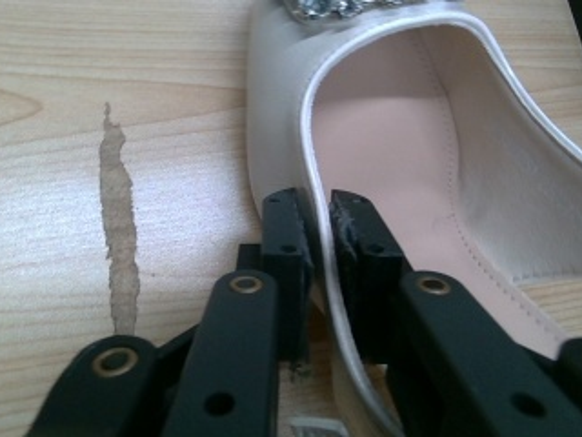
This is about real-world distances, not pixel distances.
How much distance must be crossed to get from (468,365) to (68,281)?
0.341ft

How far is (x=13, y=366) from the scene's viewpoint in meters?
0.102

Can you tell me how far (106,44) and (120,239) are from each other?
65mm

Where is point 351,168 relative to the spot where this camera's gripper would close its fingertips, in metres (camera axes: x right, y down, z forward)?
(0.015, -0.019, 0.023)

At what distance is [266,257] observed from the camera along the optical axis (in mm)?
76

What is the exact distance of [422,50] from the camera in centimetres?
13.7

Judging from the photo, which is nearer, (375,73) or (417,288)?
(417,288)

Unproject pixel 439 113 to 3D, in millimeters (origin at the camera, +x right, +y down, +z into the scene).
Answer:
(54, -38, 147)

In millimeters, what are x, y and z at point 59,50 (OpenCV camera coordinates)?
(-74, -53, 121)

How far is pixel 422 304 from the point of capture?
68mm

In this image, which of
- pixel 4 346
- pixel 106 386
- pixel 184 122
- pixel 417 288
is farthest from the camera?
pixel 184 122

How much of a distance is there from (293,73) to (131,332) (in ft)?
0.277

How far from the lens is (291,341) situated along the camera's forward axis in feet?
0.252

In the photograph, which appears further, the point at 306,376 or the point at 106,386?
the point at 306,376

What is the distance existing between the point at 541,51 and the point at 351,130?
114 millimetres

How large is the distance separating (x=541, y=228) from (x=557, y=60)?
0.377 feet

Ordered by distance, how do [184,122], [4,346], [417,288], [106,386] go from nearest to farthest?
[106,386]
[417,288]
[4,346]
[184,122]

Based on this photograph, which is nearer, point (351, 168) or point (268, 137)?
point (268, 137)

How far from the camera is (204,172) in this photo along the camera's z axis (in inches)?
5.03

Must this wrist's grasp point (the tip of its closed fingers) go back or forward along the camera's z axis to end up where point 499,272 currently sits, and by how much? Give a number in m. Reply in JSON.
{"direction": "forward", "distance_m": 0.026}

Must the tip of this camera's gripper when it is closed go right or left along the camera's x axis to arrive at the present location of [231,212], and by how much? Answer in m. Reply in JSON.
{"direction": "left", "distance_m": 0.024}

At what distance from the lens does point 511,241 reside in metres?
0.129

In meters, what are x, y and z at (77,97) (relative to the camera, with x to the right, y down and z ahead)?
(-0.067, -0.038, 0.120)

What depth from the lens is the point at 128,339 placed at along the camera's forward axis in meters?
0.061

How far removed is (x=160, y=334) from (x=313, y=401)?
5.0 centimetres

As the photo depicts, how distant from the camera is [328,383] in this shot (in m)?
0.119

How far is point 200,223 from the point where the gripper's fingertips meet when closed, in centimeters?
3.6
